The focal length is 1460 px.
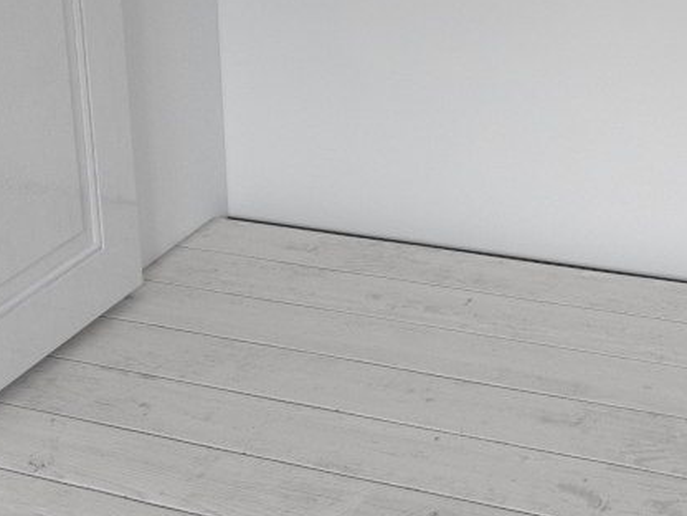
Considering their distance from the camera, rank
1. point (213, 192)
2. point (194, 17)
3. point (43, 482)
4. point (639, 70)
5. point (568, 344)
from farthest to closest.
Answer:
point (213, 192) > point (194, 17) > point (639, 70) > point (568, 344) > point (43, 482)

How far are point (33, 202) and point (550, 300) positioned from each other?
3.20ft

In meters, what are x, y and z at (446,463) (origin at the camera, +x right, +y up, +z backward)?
(0.16, -0.31, -2.22)

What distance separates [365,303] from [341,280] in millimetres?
118

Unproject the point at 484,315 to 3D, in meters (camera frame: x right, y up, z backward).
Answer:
(0.26, -0.10, -2.70)

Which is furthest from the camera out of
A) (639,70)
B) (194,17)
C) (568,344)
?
(194,17)

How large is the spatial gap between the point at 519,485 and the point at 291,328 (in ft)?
2.12

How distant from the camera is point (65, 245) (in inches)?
100

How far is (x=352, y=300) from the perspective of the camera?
9.09 feet

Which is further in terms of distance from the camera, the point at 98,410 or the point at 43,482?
the point at 98,410

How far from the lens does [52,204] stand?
8.12ft

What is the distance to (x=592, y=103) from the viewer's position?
2.82 metres

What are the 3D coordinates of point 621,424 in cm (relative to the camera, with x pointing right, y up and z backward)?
(44, -26, -232)

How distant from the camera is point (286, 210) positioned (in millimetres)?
3185

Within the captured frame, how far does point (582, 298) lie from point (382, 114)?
58 cm

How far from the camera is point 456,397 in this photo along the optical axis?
2.41 meters

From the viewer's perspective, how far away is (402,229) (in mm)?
3087

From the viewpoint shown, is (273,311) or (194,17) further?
(194,17)

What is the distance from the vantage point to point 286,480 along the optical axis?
2191 mm

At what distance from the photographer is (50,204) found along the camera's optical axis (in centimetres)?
247

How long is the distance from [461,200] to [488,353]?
0.53 m

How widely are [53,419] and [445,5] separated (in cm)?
112
